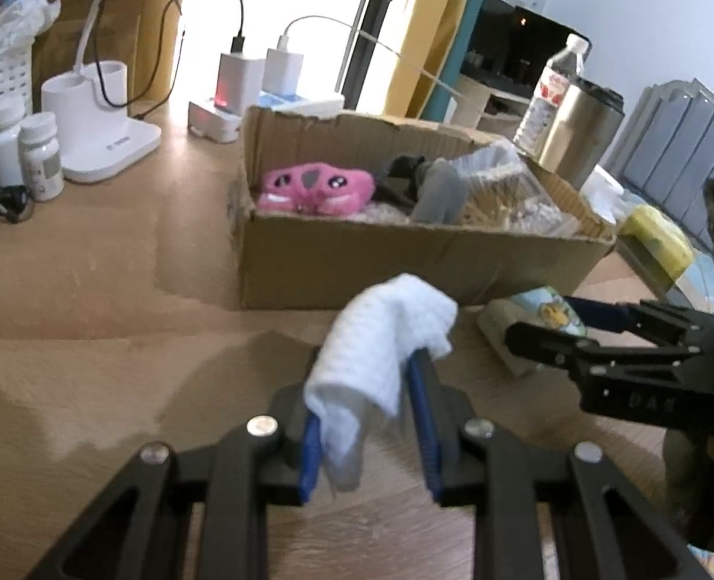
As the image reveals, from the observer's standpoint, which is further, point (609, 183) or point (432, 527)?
point (609, 183)

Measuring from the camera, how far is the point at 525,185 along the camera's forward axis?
0.256 meters

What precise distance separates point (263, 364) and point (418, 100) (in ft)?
3.512

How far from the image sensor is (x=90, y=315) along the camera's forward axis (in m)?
0.152

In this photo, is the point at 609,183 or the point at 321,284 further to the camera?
the point at 609,183

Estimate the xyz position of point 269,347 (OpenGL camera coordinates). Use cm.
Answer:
(-4.3, -2.9, -17.5)

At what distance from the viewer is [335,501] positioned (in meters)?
0.130

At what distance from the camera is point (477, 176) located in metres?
0.272

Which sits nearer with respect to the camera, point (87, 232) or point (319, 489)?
point (319, 489)

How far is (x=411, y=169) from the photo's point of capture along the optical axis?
242 mm

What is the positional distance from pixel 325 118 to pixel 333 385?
204 mm

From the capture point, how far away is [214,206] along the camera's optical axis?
0.240 meters

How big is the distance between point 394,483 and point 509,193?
22.4 cm

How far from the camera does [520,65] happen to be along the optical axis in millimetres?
1457

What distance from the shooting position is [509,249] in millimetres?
186

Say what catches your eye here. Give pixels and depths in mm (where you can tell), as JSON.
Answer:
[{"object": "cardboard box", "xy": [400, 267]}, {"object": "white cloth", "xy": [382, 343], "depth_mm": 102}, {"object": "pink plush", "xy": [312, 187], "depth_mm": 215}, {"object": "yellow sponge", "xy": [659, 237], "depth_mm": 367}]

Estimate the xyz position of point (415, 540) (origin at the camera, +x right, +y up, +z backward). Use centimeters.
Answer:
(2.3, -10.7, -12.4)

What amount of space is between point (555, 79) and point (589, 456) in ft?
1.794
